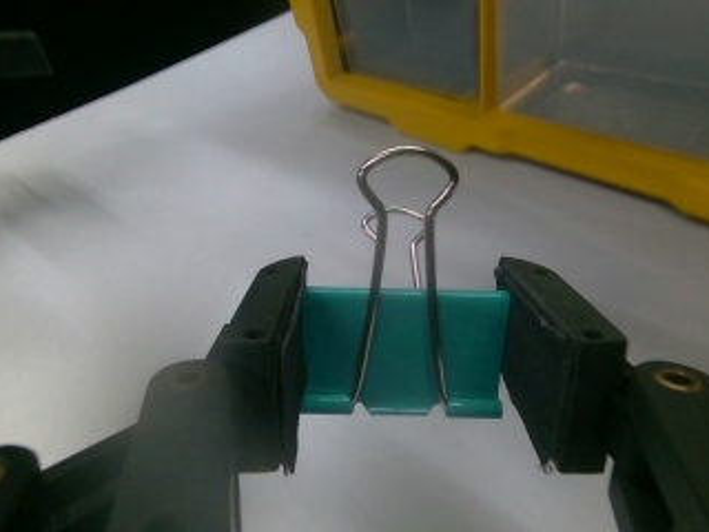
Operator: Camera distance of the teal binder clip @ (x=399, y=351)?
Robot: 8.7 centimeters.
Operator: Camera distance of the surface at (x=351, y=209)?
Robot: 26.1 centimeters.
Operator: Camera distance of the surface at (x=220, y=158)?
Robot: 33.0 centimeters.
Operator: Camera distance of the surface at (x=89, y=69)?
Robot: 101.2 centimeters.
